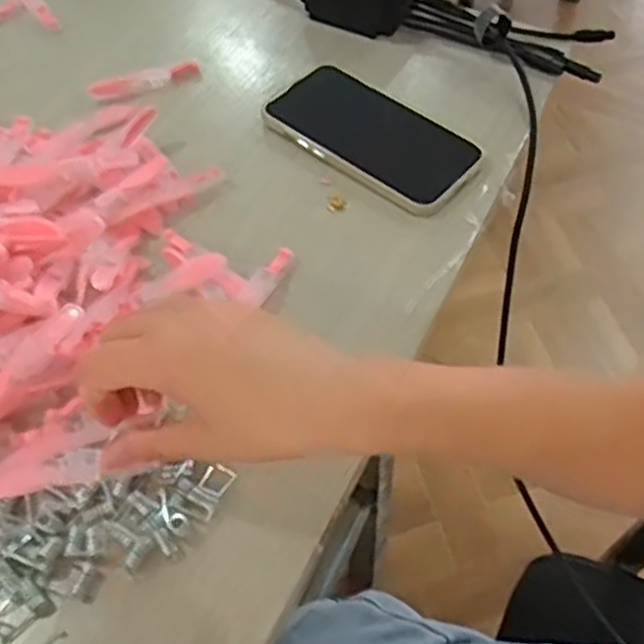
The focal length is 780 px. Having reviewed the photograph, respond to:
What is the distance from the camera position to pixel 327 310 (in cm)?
44.8

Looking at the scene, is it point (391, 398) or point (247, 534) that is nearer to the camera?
point (391, 398)

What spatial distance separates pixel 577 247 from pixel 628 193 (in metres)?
0.18

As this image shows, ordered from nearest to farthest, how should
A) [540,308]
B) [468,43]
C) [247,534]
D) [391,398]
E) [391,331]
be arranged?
[391,398] → [247,534] → [391,331] → [468,43] → [540,308]

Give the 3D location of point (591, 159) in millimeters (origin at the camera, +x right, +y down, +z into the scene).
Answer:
(529, -319, 1471)

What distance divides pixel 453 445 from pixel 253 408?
86 mm

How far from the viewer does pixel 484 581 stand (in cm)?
112.9

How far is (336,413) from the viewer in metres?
0.33

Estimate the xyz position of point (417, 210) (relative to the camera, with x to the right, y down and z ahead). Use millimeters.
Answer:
(59, -69, 479)

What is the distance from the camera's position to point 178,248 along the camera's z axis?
467 millimetres

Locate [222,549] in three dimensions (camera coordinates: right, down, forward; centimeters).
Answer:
(-4.4, 10.2, 37.5)

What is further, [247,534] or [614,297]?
[614,297]

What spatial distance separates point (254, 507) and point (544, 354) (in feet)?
3.22

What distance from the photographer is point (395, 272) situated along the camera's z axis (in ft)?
1.50

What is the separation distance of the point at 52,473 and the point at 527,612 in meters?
0.43

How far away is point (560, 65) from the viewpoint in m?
0.55

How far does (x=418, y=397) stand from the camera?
1.082 feet

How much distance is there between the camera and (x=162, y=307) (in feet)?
1.16

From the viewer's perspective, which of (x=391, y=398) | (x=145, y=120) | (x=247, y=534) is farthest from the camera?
(x=145, y=120)

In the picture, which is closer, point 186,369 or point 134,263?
point 186,369

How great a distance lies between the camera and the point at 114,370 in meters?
0.34

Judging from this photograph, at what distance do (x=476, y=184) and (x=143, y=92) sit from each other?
24.5 cm

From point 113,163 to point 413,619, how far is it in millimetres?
318
